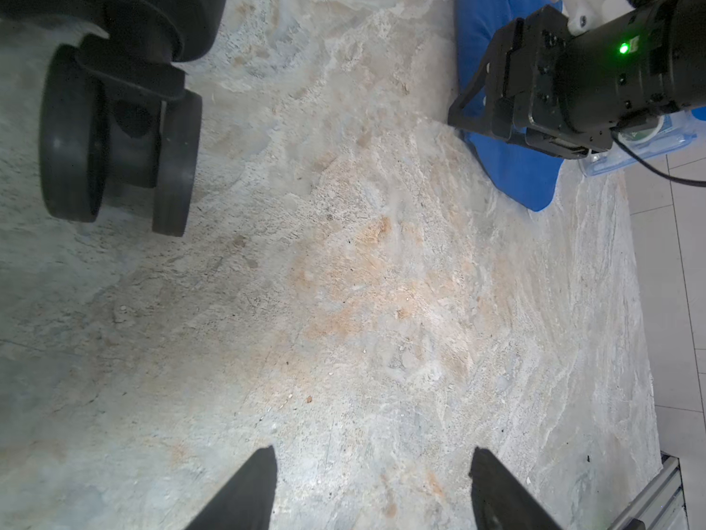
* **which farther point (615,364) or point (87,227):** Point (615,364)
* **which farther point (340,19) or point (46,182):** Point (340,19)
* **which farther point (182,426) or point (307,170):** Point (307,170)
